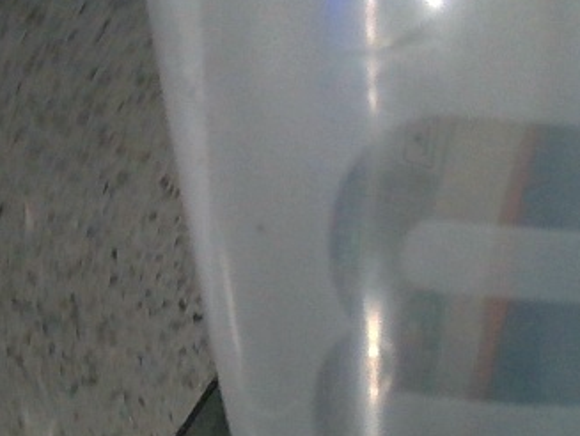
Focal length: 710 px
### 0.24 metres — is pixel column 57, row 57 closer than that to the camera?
Yes.

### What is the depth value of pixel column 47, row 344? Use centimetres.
The camera is 16.3 centimetres from pixel column 47, row 344.

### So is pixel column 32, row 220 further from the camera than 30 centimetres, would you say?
No.

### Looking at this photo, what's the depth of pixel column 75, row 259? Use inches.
I'd say 6.5 inches.

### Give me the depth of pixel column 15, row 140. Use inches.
I'd estimate 6.2 inches.

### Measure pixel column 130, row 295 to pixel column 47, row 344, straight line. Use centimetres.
2.3 centimetres

